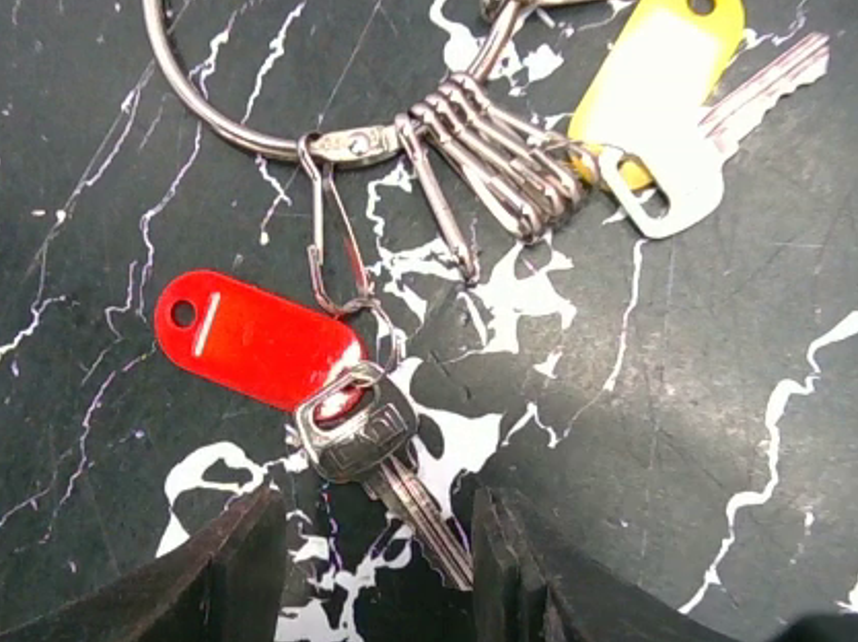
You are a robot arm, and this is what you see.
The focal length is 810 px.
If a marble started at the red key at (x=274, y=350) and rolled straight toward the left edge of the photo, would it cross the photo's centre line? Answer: no
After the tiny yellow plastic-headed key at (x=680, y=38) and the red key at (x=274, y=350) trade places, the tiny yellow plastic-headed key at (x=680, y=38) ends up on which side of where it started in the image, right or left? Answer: left
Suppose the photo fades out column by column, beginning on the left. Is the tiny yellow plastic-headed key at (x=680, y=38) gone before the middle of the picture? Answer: no
